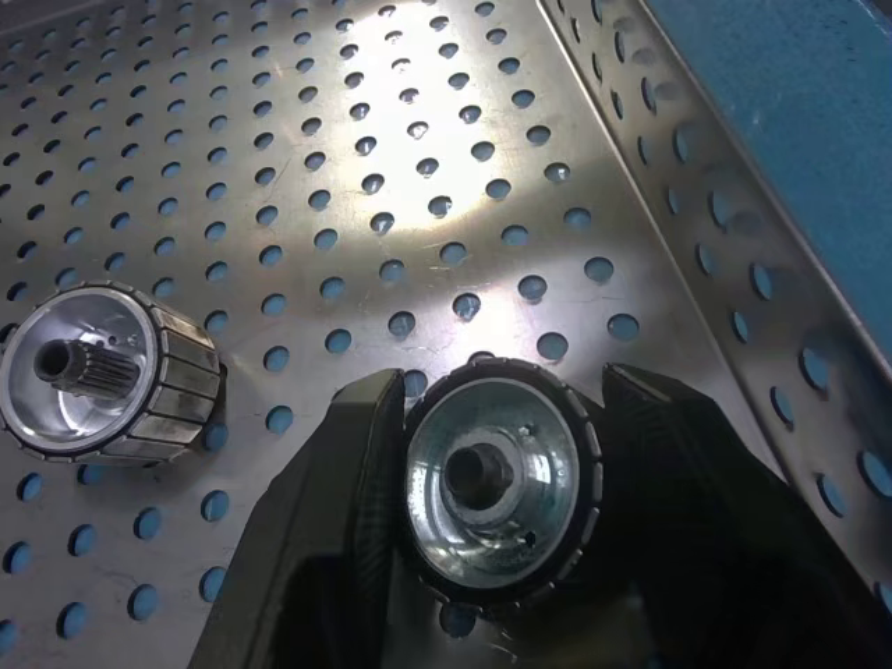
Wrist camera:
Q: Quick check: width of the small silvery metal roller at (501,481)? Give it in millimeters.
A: Roughly 34 millimeters.
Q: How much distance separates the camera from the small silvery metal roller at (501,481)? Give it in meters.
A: 0.087 meters or so.
